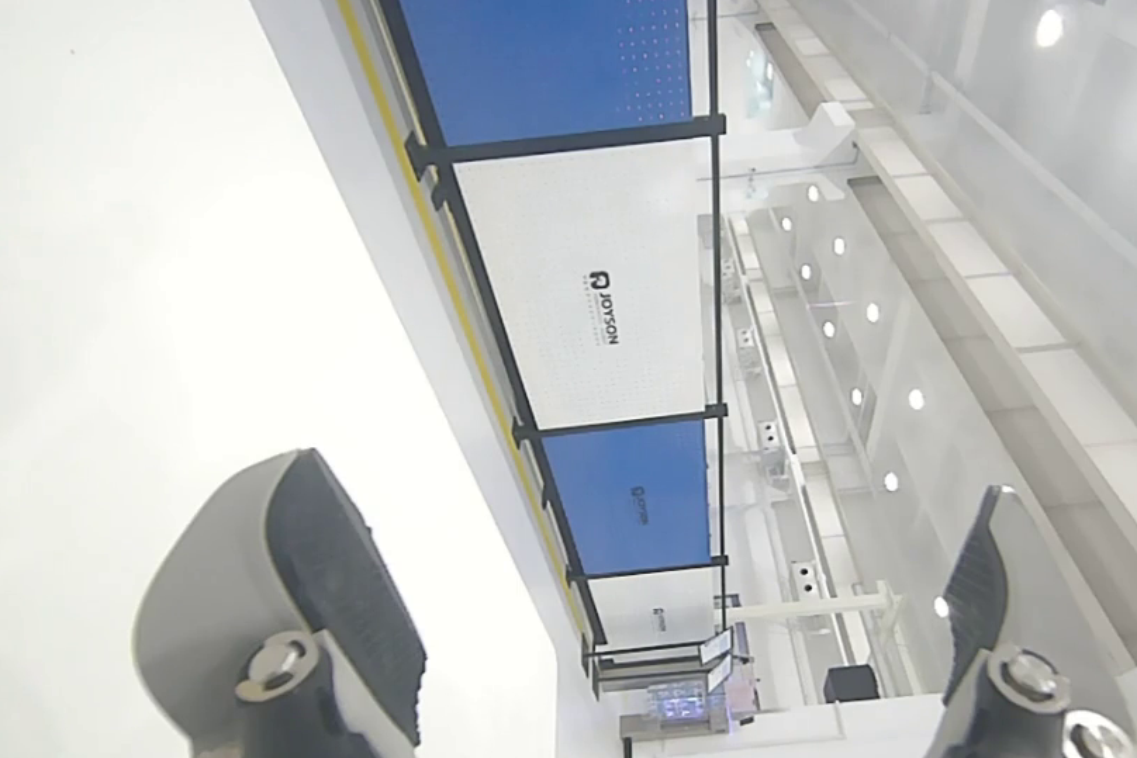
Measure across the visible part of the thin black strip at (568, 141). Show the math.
Actual span ≈ 103.7 cm
Edges: (427, 158), (725, 124)
Apparent span = sqrt((725 - 427)^2 + (158 - 124)^2) = 300 px
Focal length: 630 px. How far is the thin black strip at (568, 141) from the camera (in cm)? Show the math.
Depth = focal length * actual span / apparent span = 630 * 103.7 / 300 = 217.8 cm
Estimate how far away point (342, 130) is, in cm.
173.1
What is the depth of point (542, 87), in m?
2.09
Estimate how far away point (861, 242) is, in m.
5.57
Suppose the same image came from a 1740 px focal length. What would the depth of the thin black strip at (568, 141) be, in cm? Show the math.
Depth = focal length * actual span / apparent span = 1740 * 103.7 / 300 = 601.5 cm
